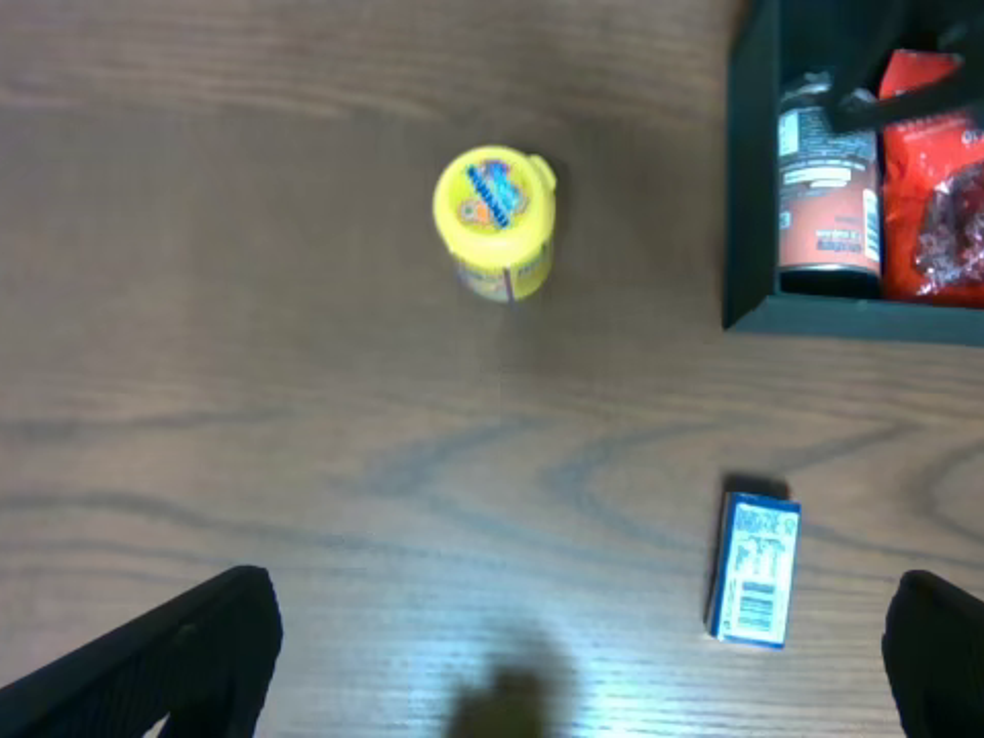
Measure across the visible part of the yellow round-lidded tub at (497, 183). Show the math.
Real size ≈ 5.2 cm
Edges: (437, 224), (552, 224)
Size in pixels = 552 - 437 = 115 px
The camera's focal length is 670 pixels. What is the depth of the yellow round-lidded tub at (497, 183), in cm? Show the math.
Distance from the camera = focal length × real size / size in pixels = 670 × 5.2 / 115 = 30.3 cm
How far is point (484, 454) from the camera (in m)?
0.376
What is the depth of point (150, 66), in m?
0.403
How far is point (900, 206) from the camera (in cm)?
38.3
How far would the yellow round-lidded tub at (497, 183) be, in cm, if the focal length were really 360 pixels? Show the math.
Distance from the camera = focal length × real size / size in pixels = 360 × 5.2 / 115 = 16.3 cm
